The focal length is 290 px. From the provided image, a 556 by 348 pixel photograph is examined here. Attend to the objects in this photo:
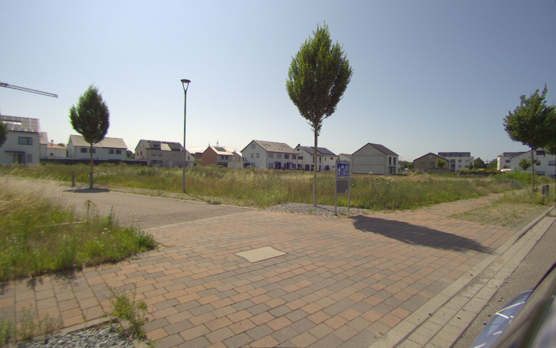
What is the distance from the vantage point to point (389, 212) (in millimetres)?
9120

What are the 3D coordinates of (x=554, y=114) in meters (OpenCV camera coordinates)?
(14.49, -2.81, 14.87)

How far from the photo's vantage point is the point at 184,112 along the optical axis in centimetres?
1470

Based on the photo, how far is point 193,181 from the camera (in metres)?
15.7

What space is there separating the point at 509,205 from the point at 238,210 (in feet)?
37.7

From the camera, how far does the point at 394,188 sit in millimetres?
11070

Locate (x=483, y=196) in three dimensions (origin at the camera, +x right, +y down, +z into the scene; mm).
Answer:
(11381, 1332, 15642)

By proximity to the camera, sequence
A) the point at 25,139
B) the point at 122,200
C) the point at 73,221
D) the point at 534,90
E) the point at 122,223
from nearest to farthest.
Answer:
the point at 73,221
the point at 122,223
the point at 122,200
the point at 534,90
the point at 25,139

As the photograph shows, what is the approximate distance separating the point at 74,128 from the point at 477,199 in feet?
72.4

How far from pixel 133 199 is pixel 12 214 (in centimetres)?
623

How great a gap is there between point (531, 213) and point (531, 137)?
748 cm

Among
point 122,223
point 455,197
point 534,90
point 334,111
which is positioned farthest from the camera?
point 534,90

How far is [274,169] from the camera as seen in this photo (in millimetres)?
72315

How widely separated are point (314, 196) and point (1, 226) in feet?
30.4

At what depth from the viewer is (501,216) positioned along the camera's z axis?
9.13 m

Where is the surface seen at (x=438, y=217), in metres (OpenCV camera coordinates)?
(4.90, 1.34, 8.57)

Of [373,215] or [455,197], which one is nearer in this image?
[373,215]

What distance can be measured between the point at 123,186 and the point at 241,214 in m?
12.2

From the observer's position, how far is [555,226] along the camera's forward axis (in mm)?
8121

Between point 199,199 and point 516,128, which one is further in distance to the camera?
point 516,128

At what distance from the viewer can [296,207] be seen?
9667mm

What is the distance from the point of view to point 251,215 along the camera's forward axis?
315 inches

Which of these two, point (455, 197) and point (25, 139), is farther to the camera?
point (25, 139)
